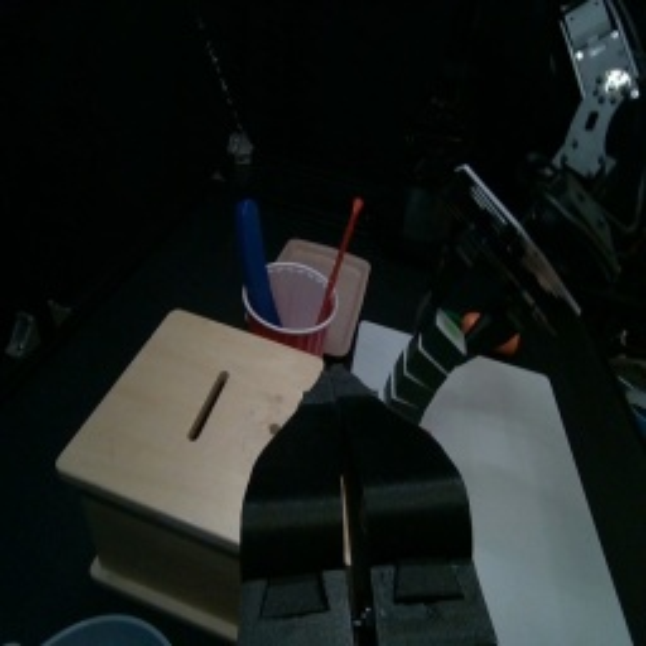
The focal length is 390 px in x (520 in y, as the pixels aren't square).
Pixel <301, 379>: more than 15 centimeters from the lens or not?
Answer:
Yes
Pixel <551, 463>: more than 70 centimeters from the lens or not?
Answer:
No
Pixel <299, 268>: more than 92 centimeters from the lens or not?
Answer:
No
